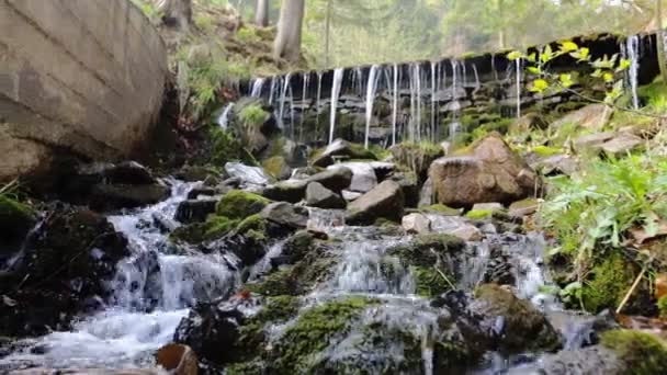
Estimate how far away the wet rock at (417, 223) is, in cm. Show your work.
Edges: (401, 223), (430, 223)
Actual span ≈ 27.2 cm
Span in the image = 430 - 401 = 29 px
Focal length ≈ 520 px
Depth = focal length · actual span / span in the image = 520 · 27.2 / 29 = 487.7 cm
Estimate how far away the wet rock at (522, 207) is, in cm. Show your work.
Edges: (507, 212), (539, 203)
Actual span ≈ 33.8 cm
Span in the image = √((539 - 507)² + (212 - 203)²) = 33 px
Depth = focal length · actual span / span in the image = 520 · 33.8 / 33 = 532.6 cm
